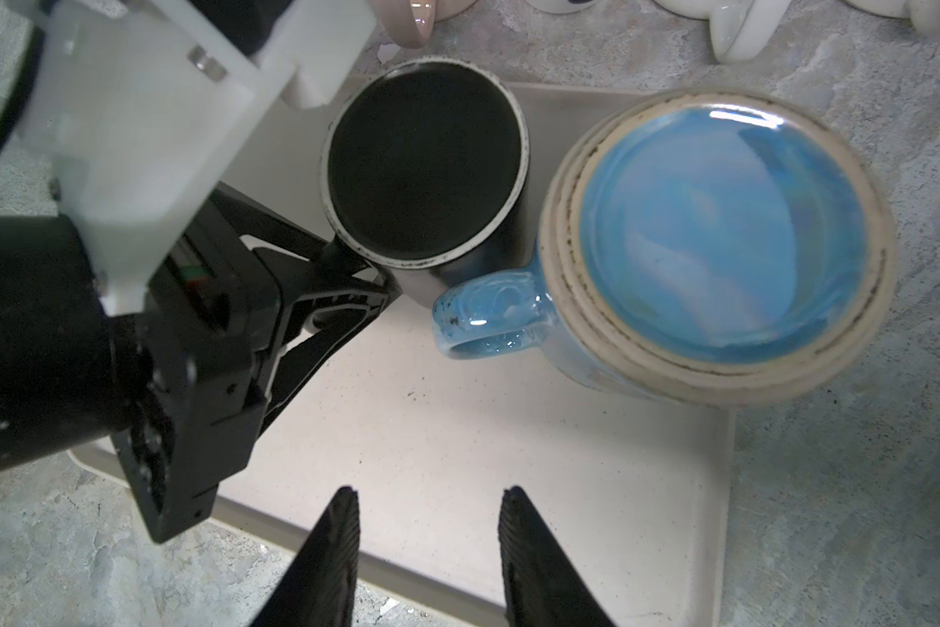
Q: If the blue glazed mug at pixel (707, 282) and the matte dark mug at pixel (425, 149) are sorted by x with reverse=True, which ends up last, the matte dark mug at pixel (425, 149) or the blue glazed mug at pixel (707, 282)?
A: The matte dark mug
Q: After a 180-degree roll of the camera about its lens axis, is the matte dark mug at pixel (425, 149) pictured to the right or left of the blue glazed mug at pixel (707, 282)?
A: Right
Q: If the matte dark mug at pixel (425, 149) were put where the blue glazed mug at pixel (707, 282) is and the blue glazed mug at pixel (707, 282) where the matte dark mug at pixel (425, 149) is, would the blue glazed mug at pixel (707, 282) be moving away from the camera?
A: Yes
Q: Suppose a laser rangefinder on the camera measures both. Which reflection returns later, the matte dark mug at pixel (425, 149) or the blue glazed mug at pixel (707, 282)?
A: The matte dark mug
